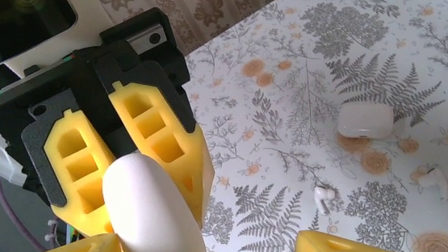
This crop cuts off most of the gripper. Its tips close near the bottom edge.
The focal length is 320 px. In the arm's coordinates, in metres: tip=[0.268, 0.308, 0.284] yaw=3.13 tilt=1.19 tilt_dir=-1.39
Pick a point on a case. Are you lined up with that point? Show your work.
Case: at (156, 228)
Spot straight below the gripper: (208, 246)
Error right in the picture ≈ -0.008 m
Error up in the picture ≈ 0.001 m
Picture right, in the arm's axes = (cos(yaw), sin(yaw)) = (cos(3.13), sin(3.13)) = (-1.000, 0.012)
Picture up, in the arm's axes = (-sin(yaw), cos(yaw)) = (-0.012, -1.000)
Move = error right * picture right + error up * picture up = -0.008 * (-1.000, 0.012) + 0.001 * (-0.012, -1.000) = (0.008, -0.001) m
Goal = tip + move = (0.268, 0.308) + (0.008, -0.001) = (0.276, 0.307) m
Length of the move = sqrt(0.008^2 + (-0.001)^2) = 0.008 m
Lined up (within 0.02 m)? 0.008 < 0.02, so yes
